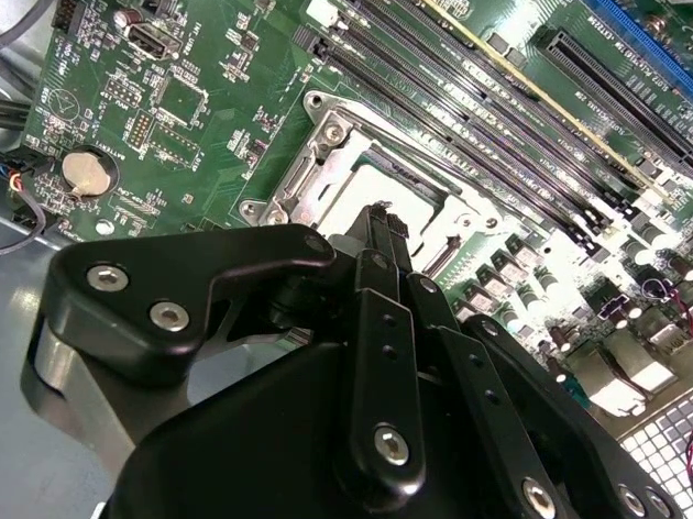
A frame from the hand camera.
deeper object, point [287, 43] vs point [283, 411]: point [287, 43]
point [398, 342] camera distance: 90 millimeters
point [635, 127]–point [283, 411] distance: 172 millimeters
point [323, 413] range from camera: 75 millimeters
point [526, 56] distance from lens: 163 millimeters
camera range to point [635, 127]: 166 millimeters
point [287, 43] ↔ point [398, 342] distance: 126 millimeters
